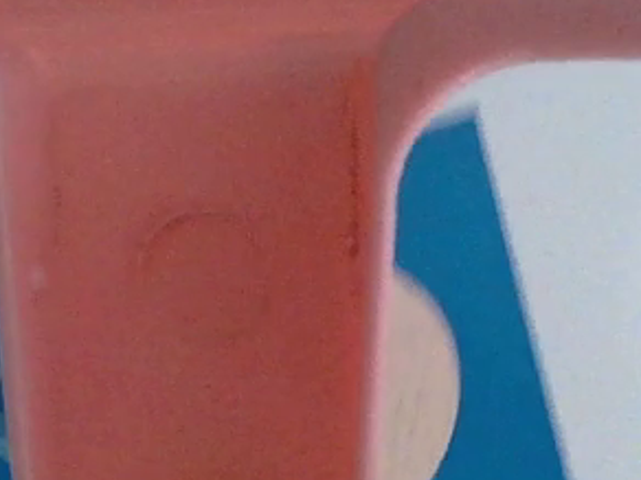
> The point at [558, 154] — depth?
A) 66.4 cm B) 142.5 cm
A
> From where this photo was taken, how far away is the point at [277, 373]?
A) 6.3 cm B) 9.2 cm
A
> Which is more close to camera, the point at [181, 12] or the point at [231, 196]?
A) the point at [231, 196] B) the point at [181, 12]
A
> How distant is the point at [181, 12] from the dustpan at [189, 338]?
A) 3.7 cm B) 8.8 cm C) 5.7 cm
A
> Estimate how far from the lens the dustpan at [189, 338] is.
A) 4.2 cm B) 6.2 cm
B
> At what distance from the camera does the point at [154, 187] appear?
A) 10.0 cm B) 16.7 cm C) 6.0 cm
C
